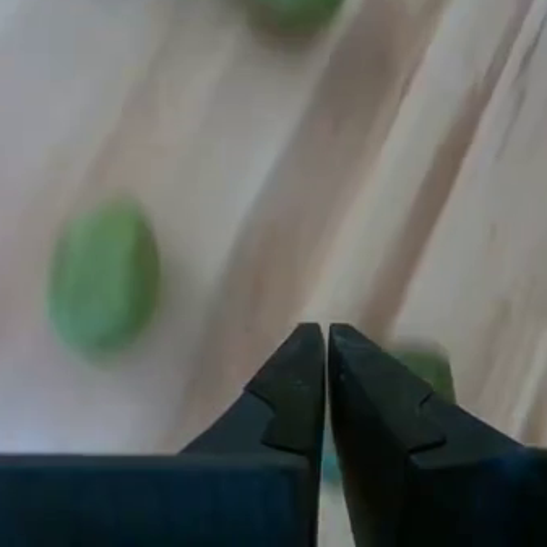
In the gripper's forward direction, the gap from the tips to the green fruit @ (103, 297) measures 8 cm.
Compared with the jaws, the green fruit @ (103, 297) is off to the left.
